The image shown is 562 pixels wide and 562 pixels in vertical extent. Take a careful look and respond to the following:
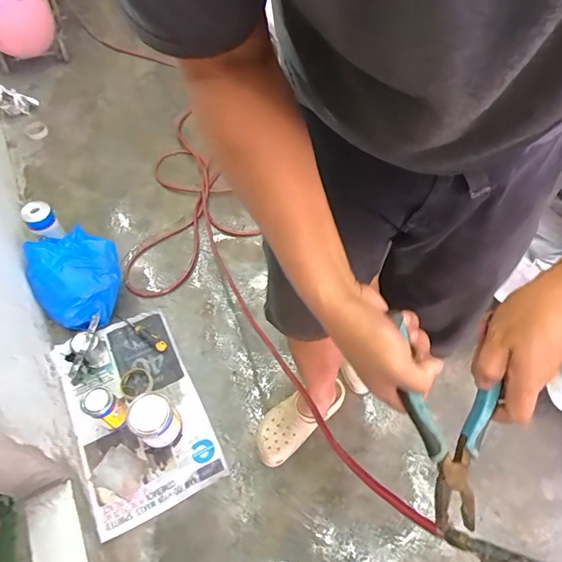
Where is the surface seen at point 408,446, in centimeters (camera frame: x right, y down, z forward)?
(33.2, 43.3, 109.7)

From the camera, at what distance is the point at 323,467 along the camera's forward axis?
41.54 inches

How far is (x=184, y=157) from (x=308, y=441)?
3.966ft

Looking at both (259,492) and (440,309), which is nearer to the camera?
(440,309)

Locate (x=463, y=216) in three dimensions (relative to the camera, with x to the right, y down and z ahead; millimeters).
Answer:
(227, -80, 522)

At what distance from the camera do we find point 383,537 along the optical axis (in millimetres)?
980

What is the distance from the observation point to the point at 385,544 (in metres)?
0.971

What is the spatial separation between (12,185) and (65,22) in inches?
45.06

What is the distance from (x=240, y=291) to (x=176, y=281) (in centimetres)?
22.2

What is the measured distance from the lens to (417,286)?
654 mm

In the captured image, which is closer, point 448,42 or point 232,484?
point 448,42

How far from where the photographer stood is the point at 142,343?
1.255 m

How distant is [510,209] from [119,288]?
44.22 inches

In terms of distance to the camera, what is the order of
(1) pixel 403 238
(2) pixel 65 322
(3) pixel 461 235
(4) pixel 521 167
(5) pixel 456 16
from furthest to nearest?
(2) pixel 65 322 > (1) pixel 403 238 > (3) pixel 461 235 > (4) pixel 521 167 > (5) pixel 456 16

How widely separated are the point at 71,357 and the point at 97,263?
0.276 m

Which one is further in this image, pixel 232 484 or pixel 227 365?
pixel 227 365

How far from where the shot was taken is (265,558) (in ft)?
3.117

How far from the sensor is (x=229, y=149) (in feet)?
1.169

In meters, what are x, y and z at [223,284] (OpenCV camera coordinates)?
(-0.188, 0.010, 1.367)

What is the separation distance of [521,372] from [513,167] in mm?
249

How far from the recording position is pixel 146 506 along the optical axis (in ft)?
3.306

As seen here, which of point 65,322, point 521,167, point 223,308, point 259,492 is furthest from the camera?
point 223,308

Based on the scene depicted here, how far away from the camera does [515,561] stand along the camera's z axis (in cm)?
35.4
